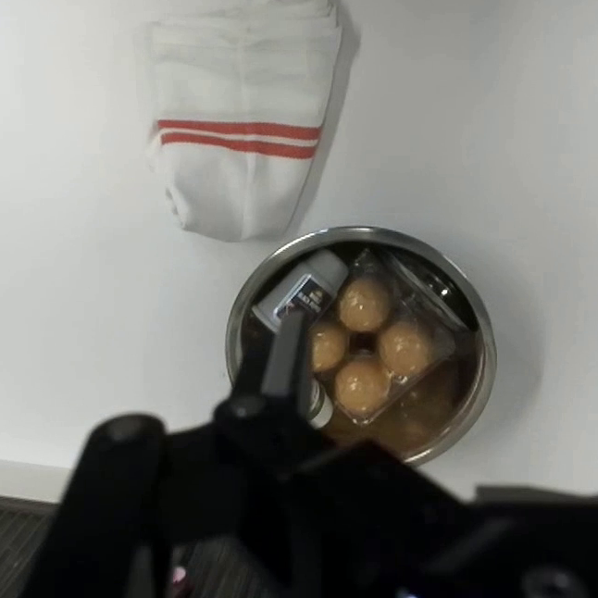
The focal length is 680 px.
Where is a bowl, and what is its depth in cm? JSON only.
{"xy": [433, 414], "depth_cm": 52.9}
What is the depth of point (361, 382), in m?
0.523
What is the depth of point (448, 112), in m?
0.524
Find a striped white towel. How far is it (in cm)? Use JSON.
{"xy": [243, 59], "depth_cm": 53.0}
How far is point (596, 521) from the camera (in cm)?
9.2
